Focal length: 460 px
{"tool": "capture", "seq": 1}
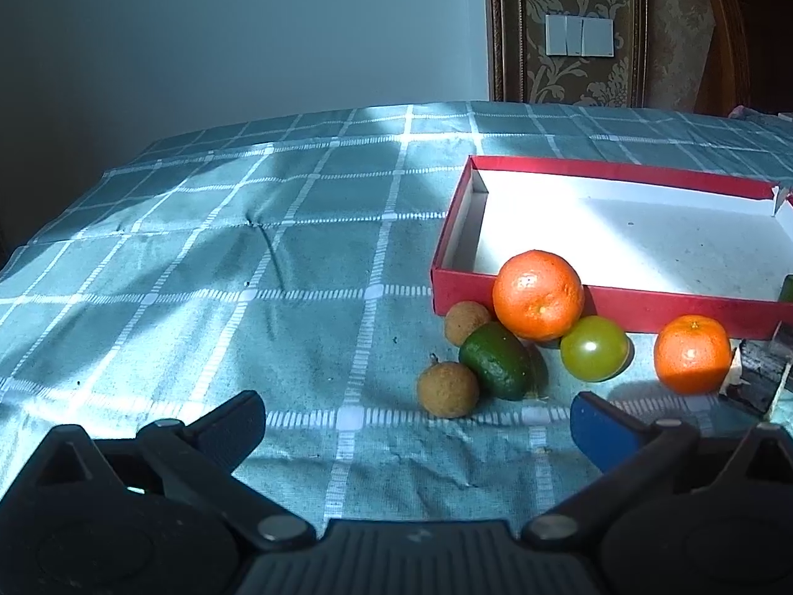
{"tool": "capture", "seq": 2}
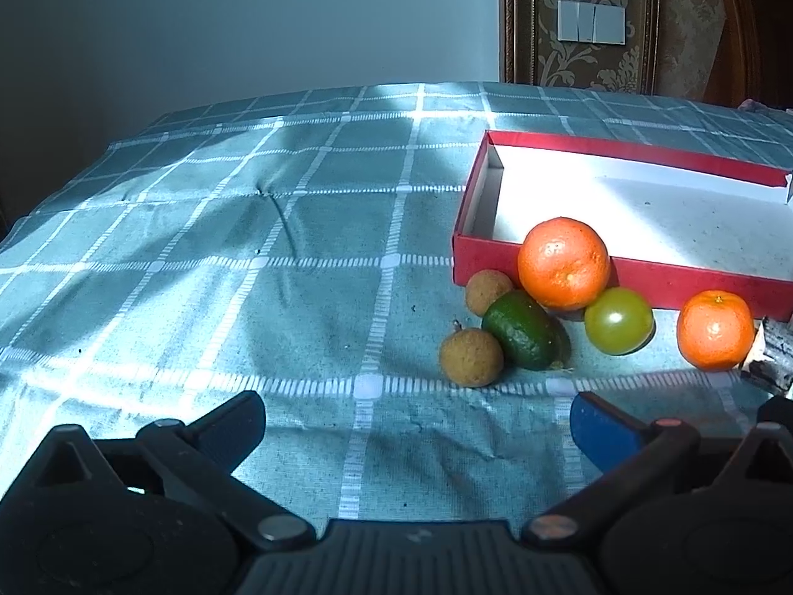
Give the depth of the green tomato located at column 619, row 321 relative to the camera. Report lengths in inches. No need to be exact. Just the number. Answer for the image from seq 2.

8

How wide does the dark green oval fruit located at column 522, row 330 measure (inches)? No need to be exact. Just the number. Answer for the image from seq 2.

1

